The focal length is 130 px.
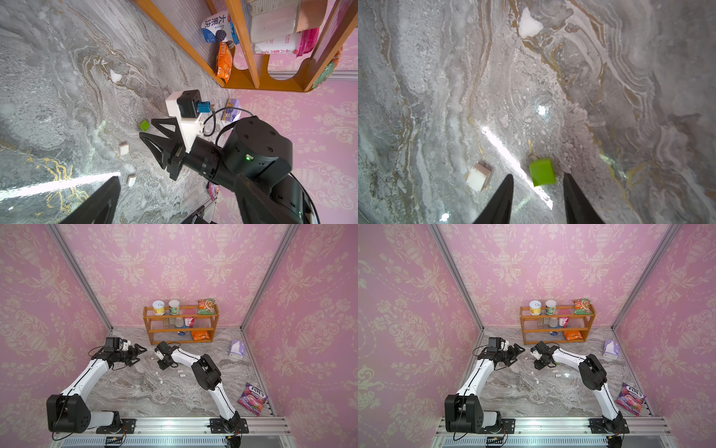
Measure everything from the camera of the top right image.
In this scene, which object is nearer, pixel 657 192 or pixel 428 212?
pixel 657 192

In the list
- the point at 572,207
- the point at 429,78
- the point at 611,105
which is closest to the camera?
the point at 572,207

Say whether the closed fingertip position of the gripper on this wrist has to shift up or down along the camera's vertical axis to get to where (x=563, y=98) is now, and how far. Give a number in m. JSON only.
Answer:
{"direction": "up", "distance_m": 0.059}

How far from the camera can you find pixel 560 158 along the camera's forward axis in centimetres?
10.3

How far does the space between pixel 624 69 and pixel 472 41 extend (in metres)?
0.124

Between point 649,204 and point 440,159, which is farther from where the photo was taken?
point 440,159

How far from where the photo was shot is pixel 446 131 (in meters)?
0.122

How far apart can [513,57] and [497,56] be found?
1.4 cm

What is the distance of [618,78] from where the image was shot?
0.090 meters

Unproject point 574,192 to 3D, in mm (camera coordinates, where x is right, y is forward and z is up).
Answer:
(22, 74, -45)

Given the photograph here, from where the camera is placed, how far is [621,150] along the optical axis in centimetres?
9.4

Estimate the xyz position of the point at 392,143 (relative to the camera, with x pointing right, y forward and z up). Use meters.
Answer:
(-0.158, 0.136, -0.034)

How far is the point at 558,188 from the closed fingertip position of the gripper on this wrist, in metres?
0.023

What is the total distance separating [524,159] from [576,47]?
0.310 feet

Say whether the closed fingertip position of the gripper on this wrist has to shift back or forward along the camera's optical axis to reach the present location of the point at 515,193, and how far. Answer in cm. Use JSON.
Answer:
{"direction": "forward", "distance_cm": 1.8}

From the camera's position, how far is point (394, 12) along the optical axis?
123mm

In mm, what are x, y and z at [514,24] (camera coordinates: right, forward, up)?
(-18, 102, 65)

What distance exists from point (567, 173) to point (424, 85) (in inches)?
5.97

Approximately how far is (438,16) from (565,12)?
11.3 cm

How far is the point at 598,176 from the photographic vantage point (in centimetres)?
9.8

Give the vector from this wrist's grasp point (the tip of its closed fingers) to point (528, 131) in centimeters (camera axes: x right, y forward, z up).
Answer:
(-0.9, 1.1, 3.3)

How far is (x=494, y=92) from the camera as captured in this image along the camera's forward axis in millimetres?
109

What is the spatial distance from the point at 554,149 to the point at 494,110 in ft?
0.200

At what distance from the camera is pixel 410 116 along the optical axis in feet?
0.422

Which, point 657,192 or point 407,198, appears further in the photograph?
point 407,198

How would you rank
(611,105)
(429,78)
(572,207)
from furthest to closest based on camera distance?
1. (429,78)
2. (611,105)
3. (572,207)

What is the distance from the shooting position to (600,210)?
0.327ft
